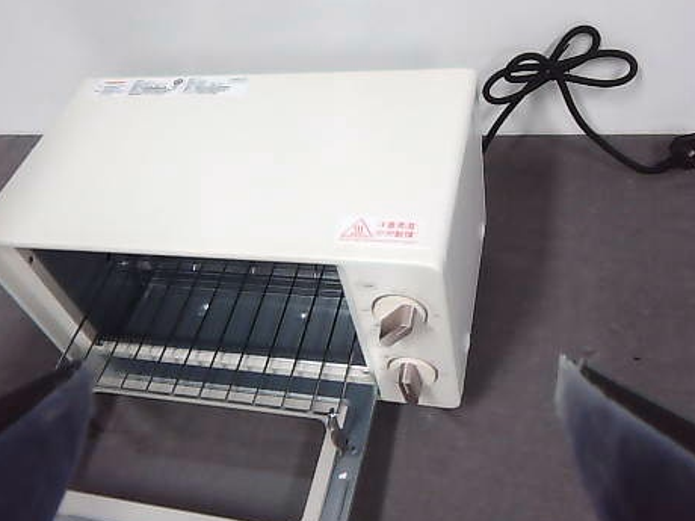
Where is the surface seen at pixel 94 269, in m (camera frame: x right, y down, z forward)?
(-0.233, 0.008, 0.624)

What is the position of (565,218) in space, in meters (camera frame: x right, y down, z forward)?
(0.218, -0.043, 0.687)

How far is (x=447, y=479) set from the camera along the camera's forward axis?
1.751ft

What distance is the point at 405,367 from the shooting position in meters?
0.495

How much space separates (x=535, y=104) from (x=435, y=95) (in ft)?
0.900

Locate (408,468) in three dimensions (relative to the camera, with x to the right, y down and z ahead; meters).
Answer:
(0.048, 0.165, 0.544)

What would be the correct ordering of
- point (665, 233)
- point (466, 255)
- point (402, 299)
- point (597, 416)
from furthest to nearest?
point (665, 233) → point (466, 255) → point (402, 299) → point (597, 416)

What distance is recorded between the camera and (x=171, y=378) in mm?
597

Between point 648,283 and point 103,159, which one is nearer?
point 103,159

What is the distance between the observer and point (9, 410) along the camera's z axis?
102 millimetres

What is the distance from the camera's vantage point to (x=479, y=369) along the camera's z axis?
59.1 centimetres

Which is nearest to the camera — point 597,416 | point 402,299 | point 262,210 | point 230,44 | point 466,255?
point 597,416

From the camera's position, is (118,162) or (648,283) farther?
(648,283)

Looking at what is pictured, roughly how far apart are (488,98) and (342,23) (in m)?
0.176

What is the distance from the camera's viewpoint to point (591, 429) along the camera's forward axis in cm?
12.1

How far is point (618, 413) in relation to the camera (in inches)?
4.42

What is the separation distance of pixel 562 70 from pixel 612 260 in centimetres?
20.0

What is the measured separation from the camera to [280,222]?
45.7 centimetres

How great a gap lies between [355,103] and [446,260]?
0.567 feet

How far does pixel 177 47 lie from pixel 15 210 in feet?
1.144

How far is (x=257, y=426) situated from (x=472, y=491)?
0.187 m

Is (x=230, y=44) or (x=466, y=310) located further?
(x=230, y=44)

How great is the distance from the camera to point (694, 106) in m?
0.712
